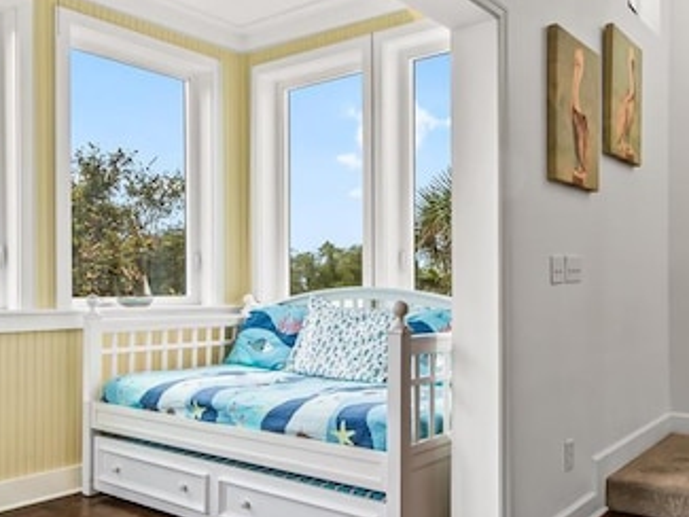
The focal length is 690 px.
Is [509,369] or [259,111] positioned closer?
[509,369]

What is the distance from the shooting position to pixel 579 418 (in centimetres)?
280

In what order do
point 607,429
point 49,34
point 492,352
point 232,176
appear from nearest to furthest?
point 492,352, point 607,429, point 49,34, point 232,176

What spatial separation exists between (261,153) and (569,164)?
7.96 feet

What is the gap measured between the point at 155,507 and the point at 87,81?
2.29 m

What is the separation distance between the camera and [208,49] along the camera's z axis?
14.6 ft

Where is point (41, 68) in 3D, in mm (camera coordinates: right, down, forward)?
(-1480, -938, 3643)

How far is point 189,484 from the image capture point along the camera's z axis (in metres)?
3.07

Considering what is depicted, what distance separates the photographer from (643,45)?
3536 mm

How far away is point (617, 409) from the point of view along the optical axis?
316 cm

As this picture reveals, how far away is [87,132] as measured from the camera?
3.95 meters

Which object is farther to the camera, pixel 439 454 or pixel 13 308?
pixel 13 308

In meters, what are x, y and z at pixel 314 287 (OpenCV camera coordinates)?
(-0.17, 0.18, 4.36)

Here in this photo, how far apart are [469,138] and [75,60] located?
2515mm

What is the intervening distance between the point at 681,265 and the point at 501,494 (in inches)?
87.7

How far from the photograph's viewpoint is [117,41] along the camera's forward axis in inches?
158

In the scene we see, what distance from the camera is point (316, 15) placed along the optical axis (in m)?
4.17

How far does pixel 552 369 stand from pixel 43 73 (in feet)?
9.36

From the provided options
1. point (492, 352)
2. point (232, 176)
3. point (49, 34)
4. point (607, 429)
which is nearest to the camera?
point (492, 352)

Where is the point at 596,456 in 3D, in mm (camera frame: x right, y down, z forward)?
(1128, 884, 2958)

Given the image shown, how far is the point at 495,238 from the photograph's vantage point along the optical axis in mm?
2290

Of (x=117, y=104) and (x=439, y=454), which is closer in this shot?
(x=439, y=454)

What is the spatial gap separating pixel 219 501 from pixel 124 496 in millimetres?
714
